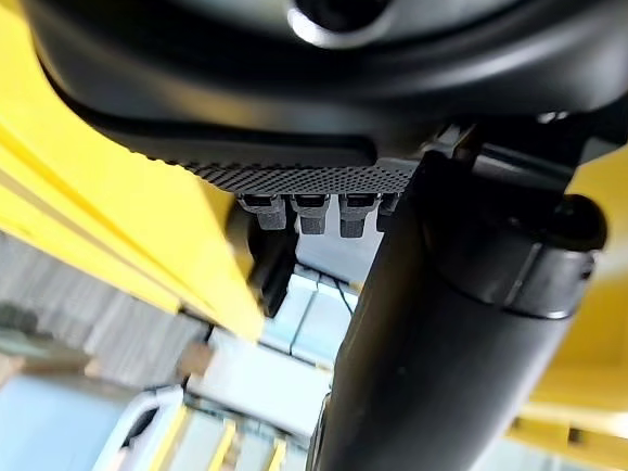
1. What's the length of the vector from pixel <372, 449> to pixel <78, 360>?
Options: 56.5 cm | 108.9 cm
108.9 cm
2. Using depth, how far is pixel <346, 217> from pixel <436, 391>?
Options: 2.5 cm | 10.6 cm | 21.6 cm | 5.2 cm
10.6 cm
3. How far away does pixel <436, 391> sit from the point where this was shot?
Options: 5.7 cm | 2.9 cm | 11.5 cm | 1.4 cm
5.7 cm
4. Give the depth of pixel <78, 360> relative to the camera.
Options: 145.1 cm | 89.9 cm
89.9 cm
5. What is the distance between pixel <217, 174> and pixel <26, 411>, measured point to point?
Options: 99.8 cm | 45.5 cm | 67.4 cm
99.8 cm
6. How much more depth does pixel <100, 339> have than pixel <372, 449>?
Options: 45.9 cm | 197.0 cm | 121.2 cm | 74.6 cm
121.2 cm
